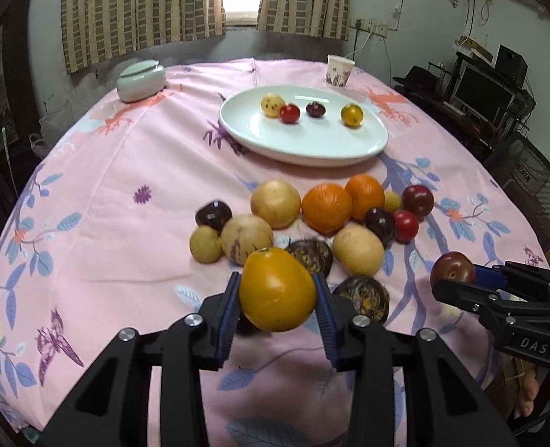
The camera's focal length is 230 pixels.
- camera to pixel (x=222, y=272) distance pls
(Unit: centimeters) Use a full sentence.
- In this image, the depth of pixel (x=222, y=272) is roughly 18.0 cm.
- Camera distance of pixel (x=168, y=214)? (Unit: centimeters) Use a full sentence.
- The camera is separated from pixel (x=168, y=214) by 21.7 cm.
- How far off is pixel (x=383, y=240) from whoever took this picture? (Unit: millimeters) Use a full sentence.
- Measured from the camera, pixel (x=383, y=240) is 186 mm away.
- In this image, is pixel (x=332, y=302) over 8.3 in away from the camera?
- No
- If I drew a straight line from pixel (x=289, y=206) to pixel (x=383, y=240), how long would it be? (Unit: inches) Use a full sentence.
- Between pixel (x=289, y=206) and pixel (x=383, y=240), the distance is 3.5 in.
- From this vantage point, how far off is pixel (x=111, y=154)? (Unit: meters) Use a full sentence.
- The range from the camera to pixel (x=111, y=154) is 0.279 m.
